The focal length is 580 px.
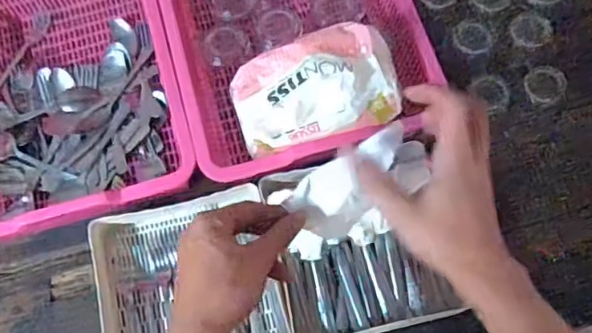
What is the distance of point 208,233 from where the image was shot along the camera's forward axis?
444 millimetres

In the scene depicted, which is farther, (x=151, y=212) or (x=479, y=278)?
(x=151, y=212)

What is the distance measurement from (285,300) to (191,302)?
0.269 m

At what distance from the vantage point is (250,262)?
1.455 feet

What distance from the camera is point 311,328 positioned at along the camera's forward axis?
2.223 feet

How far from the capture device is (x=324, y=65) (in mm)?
631

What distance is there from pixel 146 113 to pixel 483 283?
1.726 feet

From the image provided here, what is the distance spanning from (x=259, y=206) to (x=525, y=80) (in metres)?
0.410

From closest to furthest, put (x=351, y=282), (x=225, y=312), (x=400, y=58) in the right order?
(x=225, y=312) < (x=351, y=282) < (x=400, y=58)

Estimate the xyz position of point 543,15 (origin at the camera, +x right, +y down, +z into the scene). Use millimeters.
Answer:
(312, -189, 732)

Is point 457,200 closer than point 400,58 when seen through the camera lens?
Yes

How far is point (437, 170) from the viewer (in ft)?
1.416

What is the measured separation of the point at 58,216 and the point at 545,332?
0.518 metres

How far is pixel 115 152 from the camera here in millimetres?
763

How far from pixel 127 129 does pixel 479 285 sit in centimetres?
52.4

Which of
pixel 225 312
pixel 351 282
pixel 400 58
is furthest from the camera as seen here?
pixel 400 58

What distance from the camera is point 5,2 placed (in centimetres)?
82.3

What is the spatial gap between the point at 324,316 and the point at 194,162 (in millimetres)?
238

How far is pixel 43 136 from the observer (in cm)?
78.0

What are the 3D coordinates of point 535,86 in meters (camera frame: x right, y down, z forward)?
(0.295, -0.098, 0.712)

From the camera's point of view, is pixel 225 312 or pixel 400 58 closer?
pixel 225 312

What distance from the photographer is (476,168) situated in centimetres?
44.2

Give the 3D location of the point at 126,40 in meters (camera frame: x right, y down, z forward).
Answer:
(-0.241, -0.178, 0.829)
